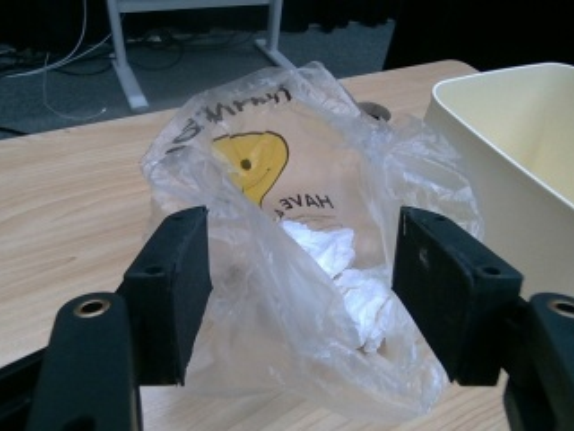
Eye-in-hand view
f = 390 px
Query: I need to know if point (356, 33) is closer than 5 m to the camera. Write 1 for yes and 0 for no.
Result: 1
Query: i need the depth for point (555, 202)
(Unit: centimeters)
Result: 19.5 cm
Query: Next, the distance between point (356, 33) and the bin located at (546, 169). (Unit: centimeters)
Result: 230.6 cm
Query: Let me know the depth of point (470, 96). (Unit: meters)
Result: 0.289 m
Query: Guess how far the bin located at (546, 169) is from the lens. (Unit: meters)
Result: 0.340 m
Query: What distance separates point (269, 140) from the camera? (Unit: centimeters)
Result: 26.2 cm
